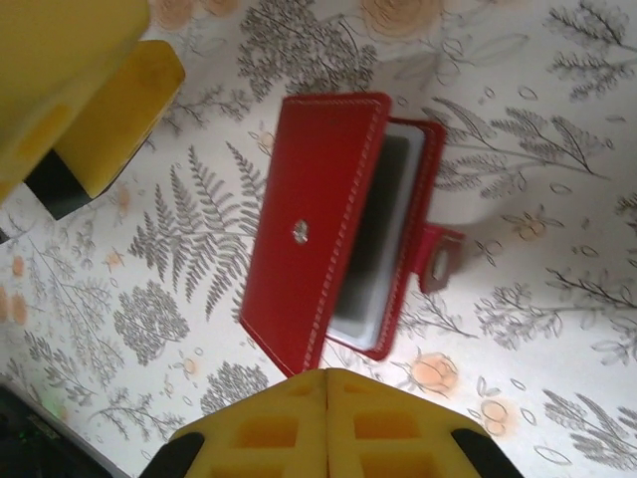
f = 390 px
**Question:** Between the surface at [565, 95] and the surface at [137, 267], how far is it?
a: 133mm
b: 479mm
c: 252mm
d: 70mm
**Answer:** c

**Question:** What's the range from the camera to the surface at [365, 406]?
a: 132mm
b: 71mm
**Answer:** b

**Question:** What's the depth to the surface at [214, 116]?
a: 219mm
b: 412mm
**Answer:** a

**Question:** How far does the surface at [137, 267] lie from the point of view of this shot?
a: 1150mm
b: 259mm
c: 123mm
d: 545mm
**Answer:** b

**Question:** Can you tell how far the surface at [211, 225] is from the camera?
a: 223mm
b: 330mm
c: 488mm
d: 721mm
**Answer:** a

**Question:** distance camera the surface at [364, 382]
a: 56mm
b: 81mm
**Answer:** b

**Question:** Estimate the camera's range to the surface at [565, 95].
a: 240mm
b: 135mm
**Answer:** b

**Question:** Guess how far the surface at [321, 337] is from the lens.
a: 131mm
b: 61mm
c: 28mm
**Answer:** a

